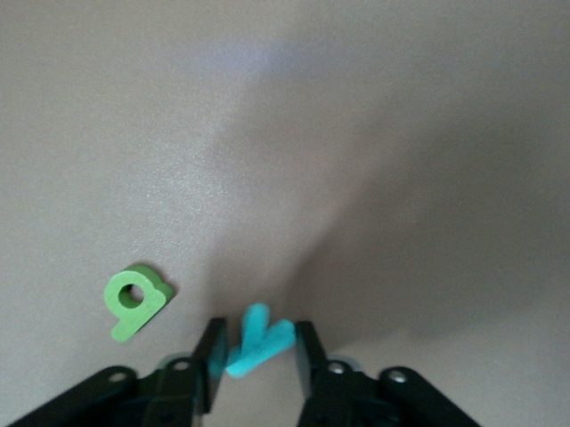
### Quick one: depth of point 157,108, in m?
It's 0.143 m away.

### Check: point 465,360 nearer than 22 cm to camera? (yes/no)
yes

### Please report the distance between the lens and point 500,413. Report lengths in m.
I'd estimate 0.159 m.

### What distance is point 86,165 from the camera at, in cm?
About 14.8 cm from the camera.

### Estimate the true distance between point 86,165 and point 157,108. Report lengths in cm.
I get 4.0 cm.

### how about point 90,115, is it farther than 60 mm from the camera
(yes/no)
yes

